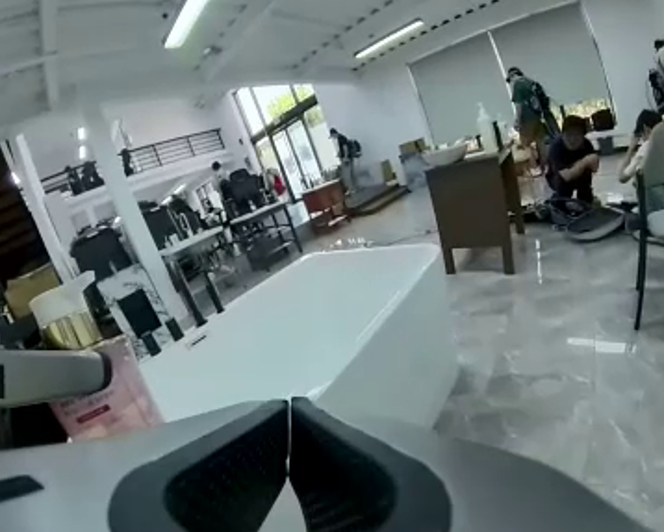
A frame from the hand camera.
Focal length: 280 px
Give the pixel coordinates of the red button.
I don't see any red button in this image.
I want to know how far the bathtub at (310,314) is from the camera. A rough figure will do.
~1.3 meters
